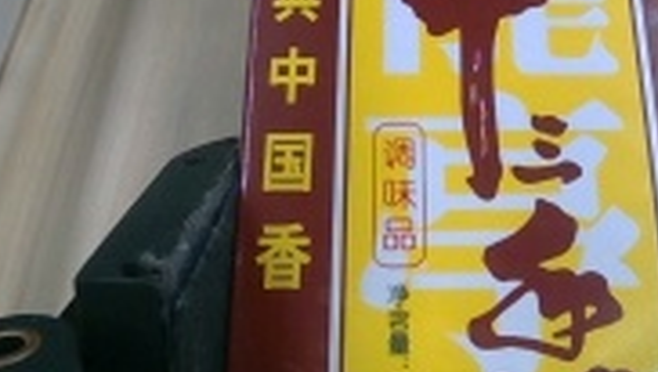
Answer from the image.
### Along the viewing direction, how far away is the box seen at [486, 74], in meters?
about 0.082 m

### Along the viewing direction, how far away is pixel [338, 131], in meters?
about 0.082 m

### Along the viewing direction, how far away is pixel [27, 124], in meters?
about 0.204 m

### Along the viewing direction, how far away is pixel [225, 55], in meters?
about 0.212 m

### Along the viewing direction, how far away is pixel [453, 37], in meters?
about 0.084 m

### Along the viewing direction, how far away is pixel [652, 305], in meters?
about 0.074 m

